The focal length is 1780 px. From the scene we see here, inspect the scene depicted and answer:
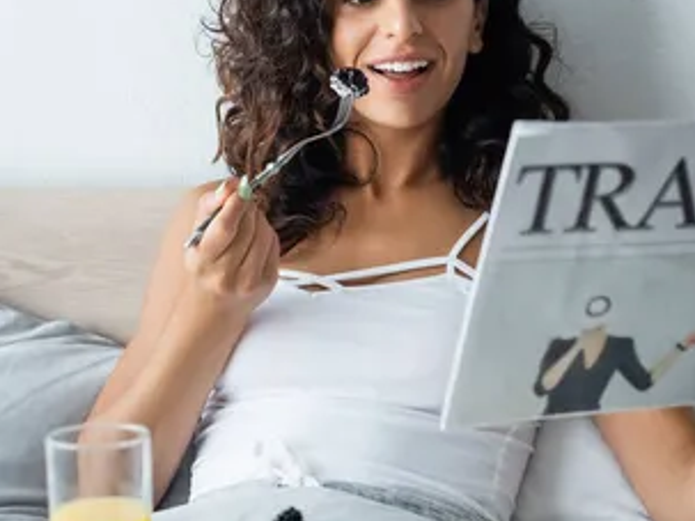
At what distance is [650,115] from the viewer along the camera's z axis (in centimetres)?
194

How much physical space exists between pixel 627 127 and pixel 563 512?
0.72m

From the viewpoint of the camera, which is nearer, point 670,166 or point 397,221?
point 670,166

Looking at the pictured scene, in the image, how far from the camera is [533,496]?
170 cm

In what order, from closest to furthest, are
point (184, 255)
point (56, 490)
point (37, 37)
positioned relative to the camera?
point (56, 490) → point (184, 255) → point (37, 37)

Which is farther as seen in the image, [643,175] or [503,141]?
[503,141]

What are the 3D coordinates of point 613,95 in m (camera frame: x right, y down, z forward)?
(0.29, -0.18, 1.93)

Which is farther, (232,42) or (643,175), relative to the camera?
(232,42)

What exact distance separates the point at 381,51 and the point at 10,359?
49cm

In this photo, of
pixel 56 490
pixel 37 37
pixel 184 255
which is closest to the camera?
pixel 56 490

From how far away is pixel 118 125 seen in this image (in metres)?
1.98

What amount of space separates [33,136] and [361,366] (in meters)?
0.55

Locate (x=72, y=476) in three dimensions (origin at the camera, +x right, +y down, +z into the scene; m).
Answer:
(-0.16, 0.12, 1.01)

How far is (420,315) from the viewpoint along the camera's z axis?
1.67 metres

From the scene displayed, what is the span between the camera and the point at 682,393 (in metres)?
1.15

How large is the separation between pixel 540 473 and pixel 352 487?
258 millimetres

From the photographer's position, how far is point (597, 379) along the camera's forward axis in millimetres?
1111

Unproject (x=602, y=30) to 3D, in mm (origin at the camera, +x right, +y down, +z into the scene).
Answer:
(274, -247, 1918)

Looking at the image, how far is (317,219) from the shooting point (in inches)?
69.7

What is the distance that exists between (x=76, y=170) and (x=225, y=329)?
1.37ft

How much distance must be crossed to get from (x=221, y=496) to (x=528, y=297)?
1.61ft

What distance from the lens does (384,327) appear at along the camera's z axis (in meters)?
1.67

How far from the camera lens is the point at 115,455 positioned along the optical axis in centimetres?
102
